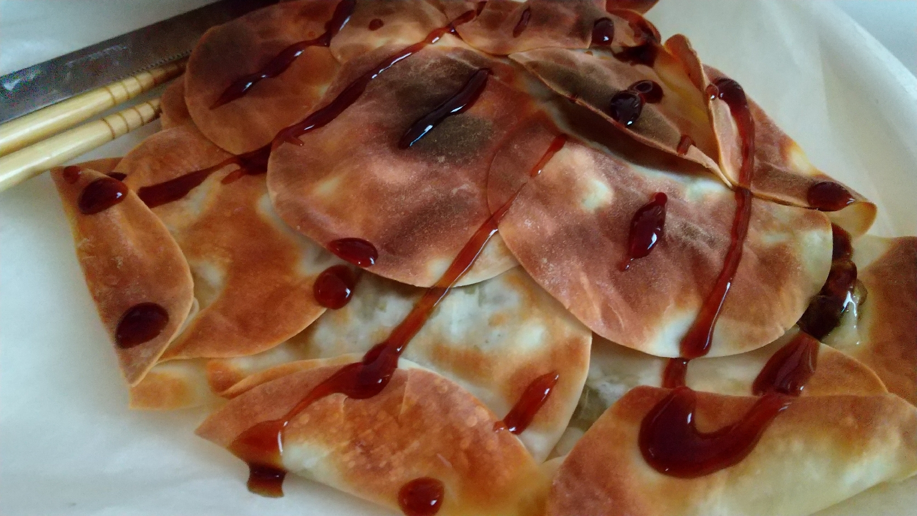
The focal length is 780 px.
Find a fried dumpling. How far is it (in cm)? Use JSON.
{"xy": [455, 344], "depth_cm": 18.2}
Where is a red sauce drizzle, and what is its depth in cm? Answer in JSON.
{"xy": [371, 364], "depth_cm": 17.7}
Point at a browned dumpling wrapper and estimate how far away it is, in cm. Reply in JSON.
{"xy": [392, 441], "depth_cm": 17.0}
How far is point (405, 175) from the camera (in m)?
0.19
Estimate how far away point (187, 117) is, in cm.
22.2
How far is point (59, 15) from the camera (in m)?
0.24
